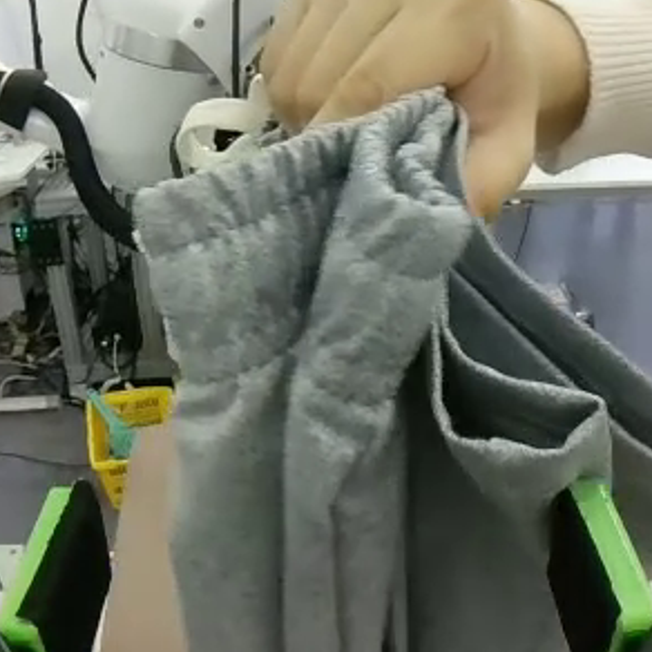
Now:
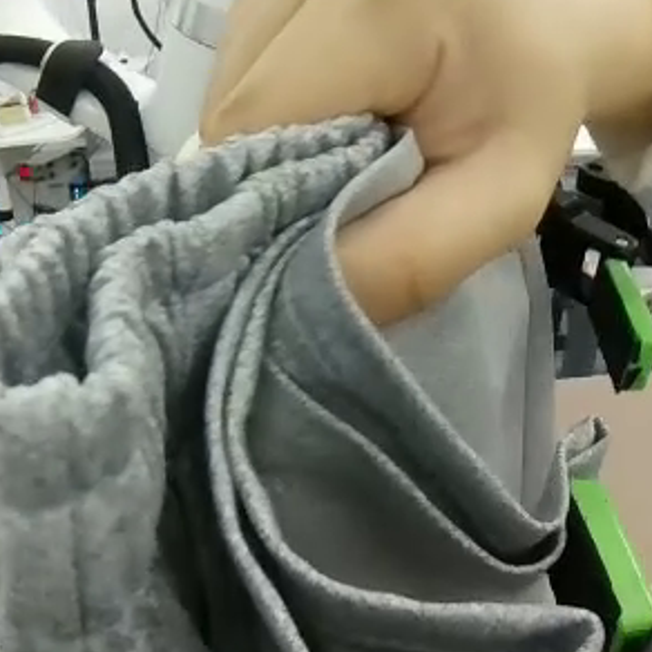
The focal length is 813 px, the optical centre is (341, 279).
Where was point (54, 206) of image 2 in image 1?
out of view
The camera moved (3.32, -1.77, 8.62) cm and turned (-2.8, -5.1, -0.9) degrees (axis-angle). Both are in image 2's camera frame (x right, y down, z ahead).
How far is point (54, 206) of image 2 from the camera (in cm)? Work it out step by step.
In image 1: out of view, so can't triangulate
Depth ≈ 279.6 cm
